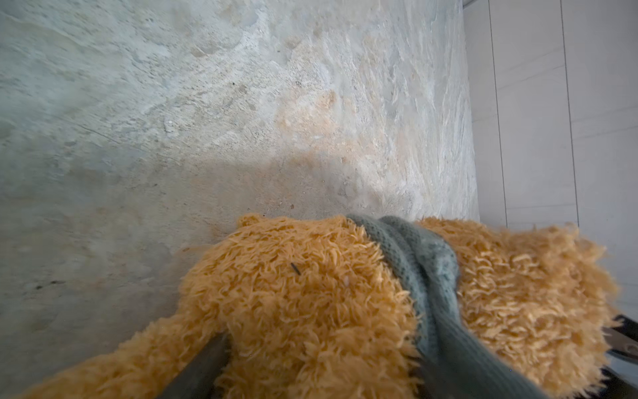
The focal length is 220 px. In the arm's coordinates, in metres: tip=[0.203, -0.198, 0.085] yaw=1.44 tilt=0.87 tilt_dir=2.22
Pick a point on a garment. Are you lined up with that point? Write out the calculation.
Garment: at (419, 255)
Going straight down, the gripper lands at: (229, 300)
Error right in the image ≈ 0.030 m
Error up in the image ≈ 0.034 m
Image right, in the arm's axes = (cos(yaw), sin(yaw)) = (cos(1.44), sin(1.44)) = (0.130, 0.991)
Image up, in the arm's axes = (-sin(yaw), cos(yaw)) = (-0.991, 0.130)
Move = error right * image right + error up * image up = 0.030 * (0.130, 0.991) + 0.034 * (-0.991, 0.130) = (-0.030, 0.034) m
Target = tip + move = (0.203, -0.198) + (-0.030, 0.034) = (0.173, -0.164) m
Distance to move = sqrt((-0.030)^2 + 0.034^2) = 0.045 m
Lined up (within 0.02 m)? 0.045 >= 0.02, so no
